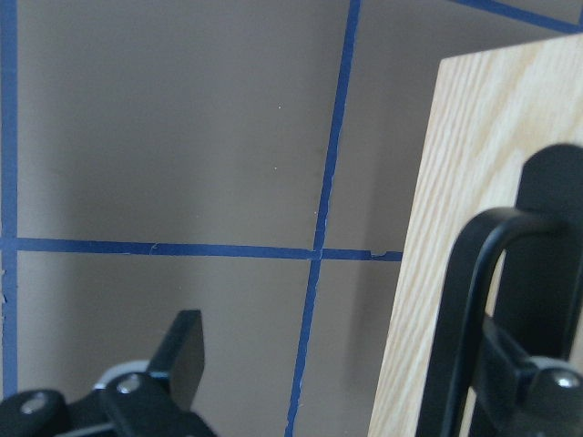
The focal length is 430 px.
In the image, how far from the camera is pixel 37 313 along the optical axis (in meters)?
0.321

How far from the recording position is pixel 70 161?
0.992ft

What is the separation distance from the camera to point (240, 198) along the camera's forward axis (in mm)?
345

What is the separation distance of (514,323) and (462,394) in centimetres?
3.5

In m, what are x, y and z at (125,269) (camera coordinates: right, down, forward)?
(-0.135, 0.041, 0.332)

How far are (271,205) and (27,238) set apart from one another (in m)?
0.181

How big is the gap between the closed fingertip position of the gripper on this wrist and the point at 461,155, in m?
0.110

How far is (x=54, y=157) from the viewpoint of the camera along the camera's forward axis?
0.299 m

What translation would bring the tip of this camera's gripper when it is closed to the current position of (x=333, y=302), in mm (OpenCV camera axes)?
(21, 41, 236)

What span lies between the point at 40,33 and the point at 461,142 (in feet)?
0.894

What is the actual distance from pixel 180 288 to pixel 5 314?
0.414 ft

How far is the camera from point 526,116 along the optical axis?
18.0 cm

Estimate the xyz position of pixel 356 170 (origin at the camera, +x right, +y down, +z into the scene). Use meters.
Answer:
(0.050, -0.040, 0.369)

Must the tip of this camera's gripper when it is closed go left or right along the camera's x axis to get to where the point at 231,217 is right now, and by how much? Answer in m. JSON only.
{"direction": "left", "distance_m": 0.066}

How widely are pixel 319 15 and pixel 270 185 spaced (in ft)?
0.451

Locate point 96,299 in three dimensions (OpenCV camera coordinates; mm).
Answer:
(-158, 64, 331)

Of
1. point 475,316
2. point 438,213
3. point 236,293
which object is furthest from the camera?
point 236,293

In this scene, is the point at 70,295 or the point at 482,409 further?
the point at 70,295

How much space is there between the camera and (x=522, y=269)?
0.144m

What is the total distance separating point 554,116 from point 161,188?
0.851ft

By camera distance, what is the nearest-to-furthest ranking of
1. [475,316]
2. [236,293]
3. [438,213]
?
[475,316], [438,213], [236,293]

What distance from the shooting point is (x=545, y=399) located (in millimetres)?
92

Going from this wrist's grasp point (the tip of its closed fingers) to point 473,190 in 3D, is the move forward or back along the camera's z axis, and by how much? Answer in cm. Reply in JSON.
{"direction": "forward", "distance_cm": 4.3}

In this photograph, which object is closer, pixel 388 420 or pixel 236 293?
pixel 388 420

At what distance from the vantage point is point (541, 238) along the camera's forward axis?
0.456ft

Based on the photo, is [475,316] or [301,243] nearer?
[475,316]

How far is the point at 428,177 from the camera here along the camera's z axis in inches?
9.03
